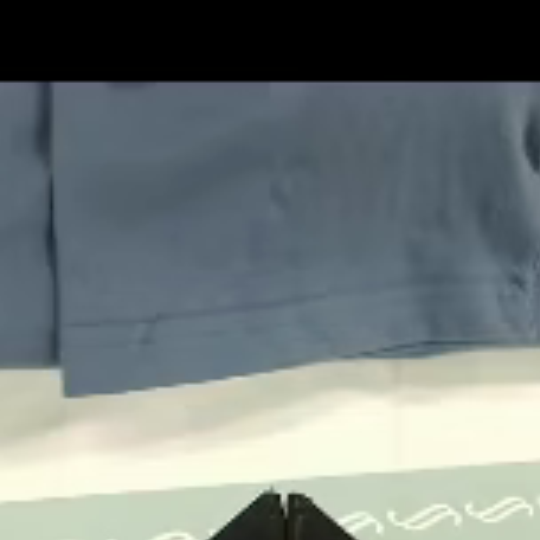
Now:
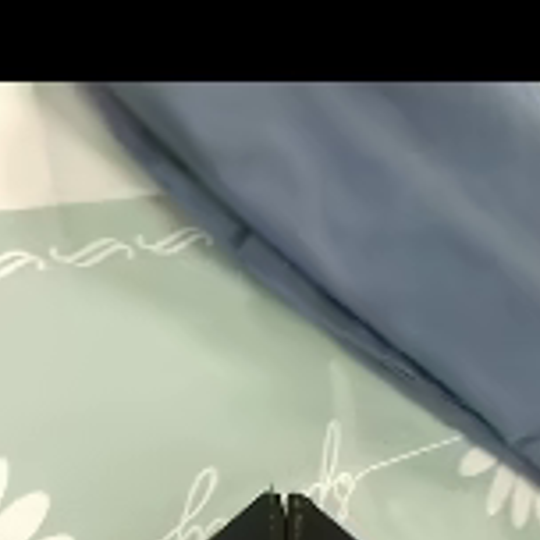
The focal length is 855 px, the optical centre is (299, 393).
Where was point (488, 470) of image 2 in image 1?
out of view
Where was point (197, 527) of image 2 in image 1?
out of view
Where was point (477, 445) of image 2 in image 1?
out of view
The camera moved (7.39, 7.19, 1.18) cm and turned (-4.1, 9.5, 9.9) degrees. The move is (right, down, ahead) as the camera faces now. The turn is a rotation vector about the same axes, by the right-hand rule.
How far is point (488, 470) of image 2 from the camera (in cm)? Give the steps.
Match in image 1: out of view, so can't triangulate
Depth ≈ 42.2 cm
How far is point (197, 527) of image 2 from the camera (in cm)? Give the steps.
Match in image 1: out of view, so can't triangulate
Depth ≈ 33.5 cm
